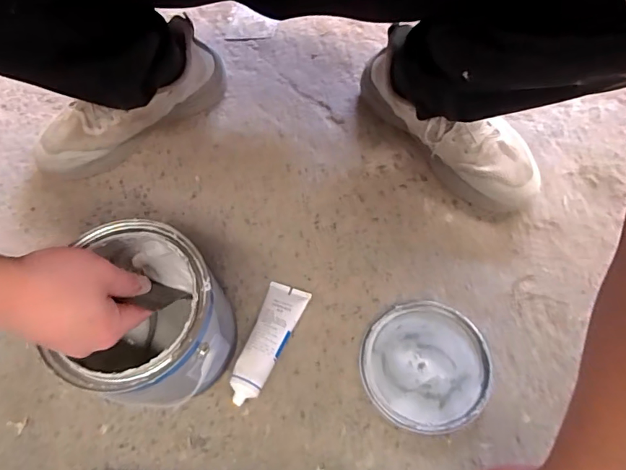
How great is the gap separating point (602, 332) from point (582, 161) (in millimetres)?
482

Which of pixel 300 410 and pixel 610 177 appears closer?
pixel 300 410

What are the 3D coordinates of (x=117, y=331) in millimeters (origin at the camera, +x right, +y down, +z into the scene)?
(-153, 75, 345)

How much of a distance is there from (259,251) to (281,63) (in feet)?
1.016

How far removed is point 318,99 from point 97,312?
0.462m

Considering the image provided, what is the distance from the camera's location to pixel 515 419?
50.7 cm

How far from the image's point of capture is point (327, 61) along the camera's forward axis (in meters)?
0.702

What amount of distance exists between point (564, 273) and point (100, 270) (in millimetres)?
534

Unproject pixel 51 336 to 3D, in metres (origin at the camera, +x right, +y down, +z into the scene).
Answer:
(-0.184, 0.071, 0.309)

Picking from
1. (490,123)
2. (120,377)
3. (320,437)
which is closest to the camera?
(120,377)

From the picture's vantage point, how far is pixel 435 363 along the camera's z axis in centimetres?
51.8

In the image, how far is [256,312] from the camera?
21.53 inches

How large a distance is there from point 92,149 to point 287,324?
0.354 meters

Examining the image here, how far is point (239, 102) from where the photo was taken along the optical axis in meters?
0.672

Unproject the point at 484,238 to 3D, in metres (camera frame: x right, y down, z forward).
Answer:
(0.218, 0.004, 0.585)

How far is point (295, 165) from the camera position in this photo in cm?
62.8

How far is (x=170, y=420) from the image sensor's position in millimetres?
499

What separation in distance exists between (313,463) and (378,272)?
0.762 ft

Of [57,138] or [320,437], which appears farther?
[57,138]

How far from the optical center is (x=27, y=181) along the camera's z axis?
621mm

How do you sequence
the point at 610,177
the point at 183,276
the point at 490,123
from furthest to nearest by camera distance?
the point at 610,177 → the point at 490,123 → the point at 183,276

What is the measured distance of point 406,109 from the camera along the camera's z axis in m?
0.555

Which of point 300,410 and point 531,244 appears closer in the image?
point 300,410
